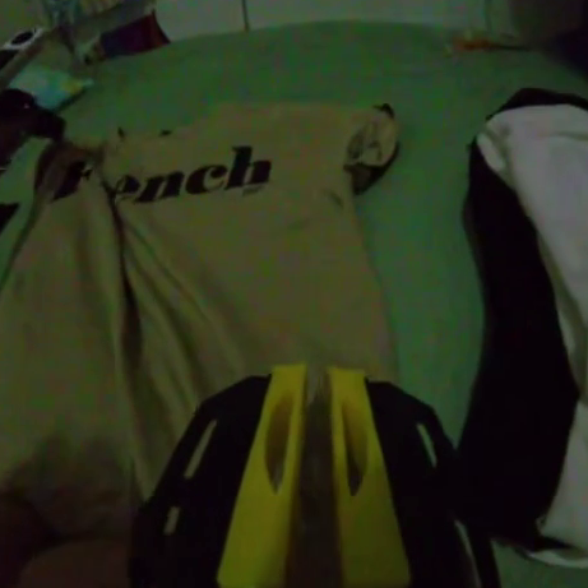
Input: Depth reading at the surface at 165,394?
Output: 32.7 centimeters
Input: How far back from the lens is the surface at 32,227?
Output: 56.0 centimeters
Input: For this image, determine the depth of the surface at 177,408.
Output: 31.4 centimeters
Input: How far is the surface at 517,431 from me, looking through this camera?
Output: 18.7 centimeters
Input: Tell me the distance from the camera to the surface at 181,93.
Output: 88.7 centimeters
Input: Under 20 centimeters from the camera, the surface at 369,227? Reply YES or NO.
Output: NO
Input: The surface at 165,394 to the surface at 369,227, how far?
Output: 29.3 centimeters
